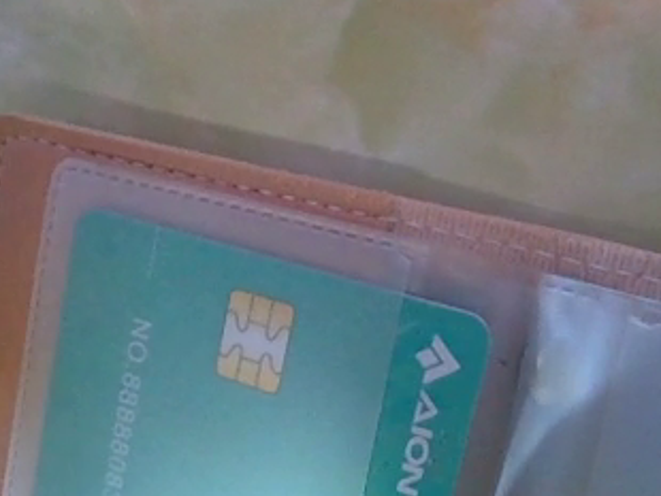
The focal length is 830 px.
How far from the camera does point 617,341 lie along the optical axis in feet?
0.293

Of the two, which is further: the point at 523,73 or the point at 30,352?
the point at 30,352

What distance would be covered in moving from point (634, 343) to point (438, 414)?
2.4 centimetres

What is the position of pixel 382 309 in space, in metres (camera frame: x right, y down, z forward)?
(0.006, 0.007, 0.099)

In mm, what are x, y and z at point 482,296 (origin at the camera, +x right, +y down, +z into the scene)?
(18, 6, 95)

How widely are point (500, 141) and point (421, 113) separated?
1.0cm

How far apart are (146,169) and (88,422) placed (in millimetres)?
36

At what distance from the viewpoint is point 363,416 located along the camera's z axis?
10.0 cm

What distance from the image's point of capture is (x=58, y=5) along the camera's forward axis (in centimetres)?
11.8

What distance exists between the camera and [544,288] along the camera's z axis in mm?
92

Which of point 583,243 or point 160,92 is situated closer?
point 583,243

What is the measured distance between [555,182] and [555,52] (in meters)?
0.015

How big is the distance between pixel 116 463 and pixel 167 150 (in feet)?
0.142

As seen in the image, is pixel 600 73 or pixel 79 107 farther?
pixel 79 107

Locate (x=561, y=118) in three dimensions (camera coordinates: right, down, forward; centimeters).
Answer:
(2.6, -1.5, 9.2)

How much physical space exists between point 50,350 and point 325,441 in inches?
1.70

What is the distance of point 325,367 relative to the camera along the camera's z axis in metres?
0.102

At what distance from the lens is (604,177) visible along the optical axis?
91 mm

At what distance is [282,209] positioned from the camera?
0.104 m

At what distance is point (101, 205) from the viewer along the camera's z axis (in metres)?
0.114

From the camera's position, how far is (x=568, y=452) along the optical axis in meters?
0.092
